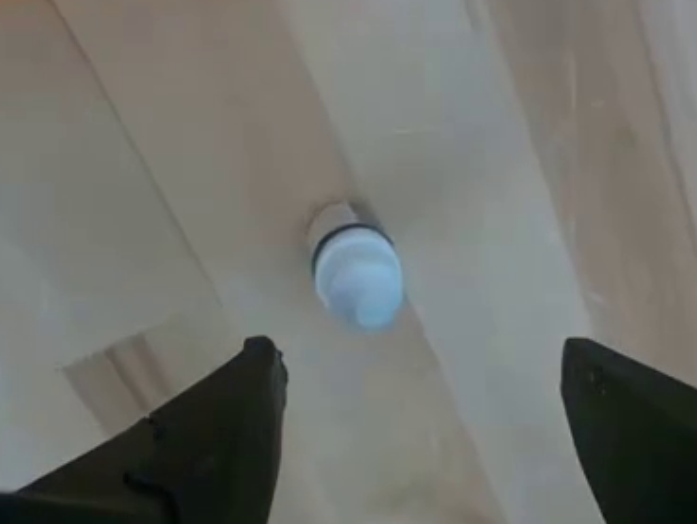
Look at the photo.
| distance from the wooden table at (667, 178) to point (620, 494) | 10.4 centimeters. |
| the tiny white-capped bottle at (356, 265) depth | 13.3 centimeters. |
| point (620, 494) vs the wooden table at (667, 178) farther | The wooden table at (667, 178). |
| depth of point (144, 326) | 15.7 centimeters. |
| closer one (point (575, 485), point (189, 4)) | Point (189, 4). |
| true distance point (323, 231) to the tiny white-capped bottle at (356, 265) | 2.2 centimeters. |
| point (323, 231) camera depth | 15.2 centimeters. |
| measured depth of point (497, 320) | 16.8 centimeters. |
